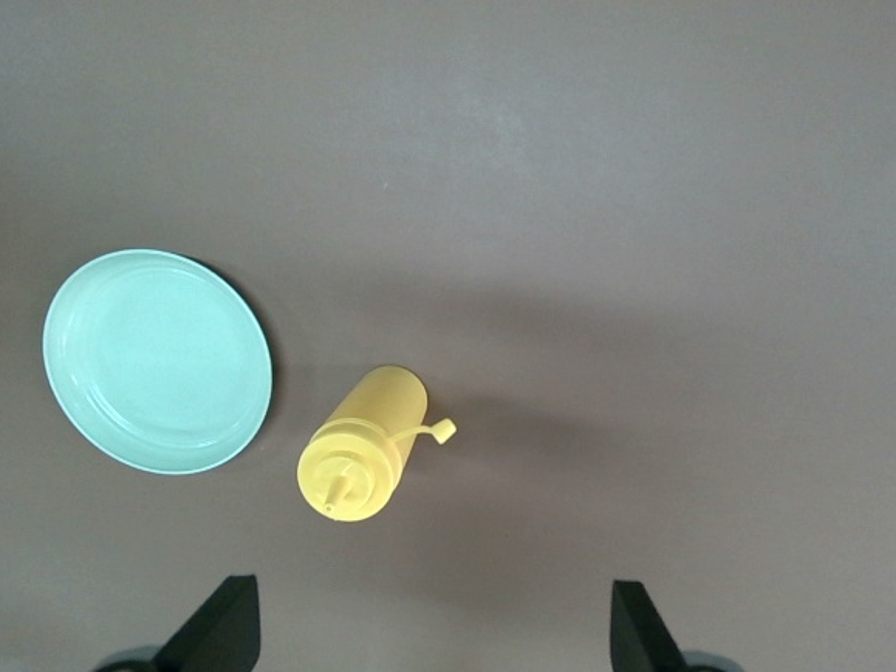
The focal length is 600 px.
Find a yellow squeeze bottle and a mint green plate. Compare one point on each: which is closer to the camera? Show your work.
Yellow squeeze bottle: pixel (350, 465), depth ≈ 36.9 cm
Mint green plate: pixel (155, 352), depth ≈ 52.6 cm
Comparison: 36.9 < 52.6
Closer to the camera: yellow squeeze bottle
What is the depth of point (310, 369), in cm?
53.0
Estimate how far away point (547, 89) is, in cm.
46.0
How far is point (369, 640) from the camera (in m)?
0.607
